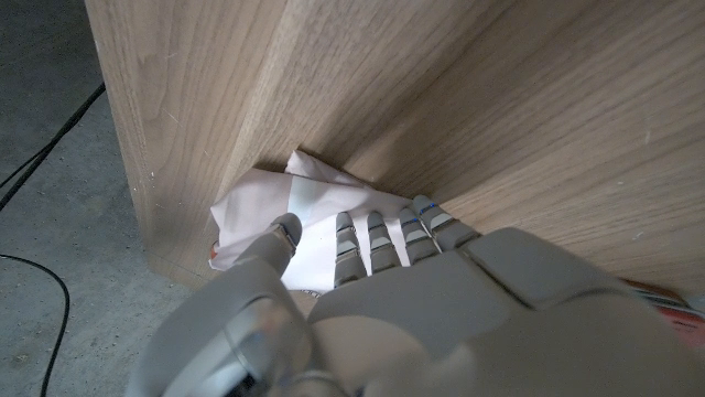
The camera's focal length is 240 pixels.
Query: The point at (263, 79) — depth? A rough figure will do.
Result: 16cm
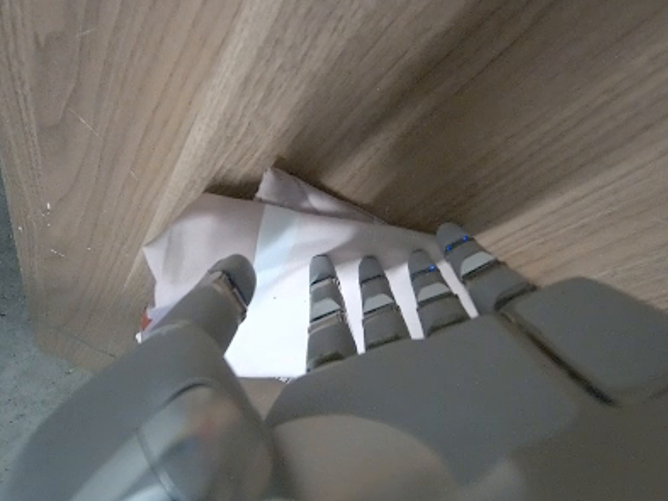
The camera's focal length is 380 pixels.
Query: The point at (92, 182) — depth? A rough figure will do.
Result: 26cm
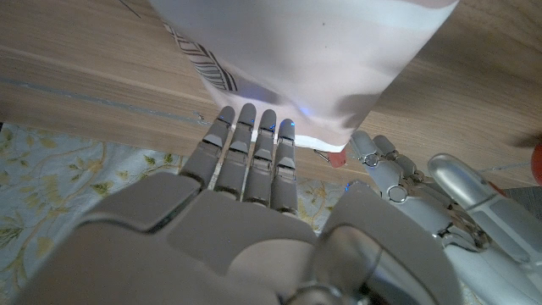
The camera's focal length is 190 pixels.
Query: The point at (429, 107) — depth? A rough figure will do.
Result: 24cm
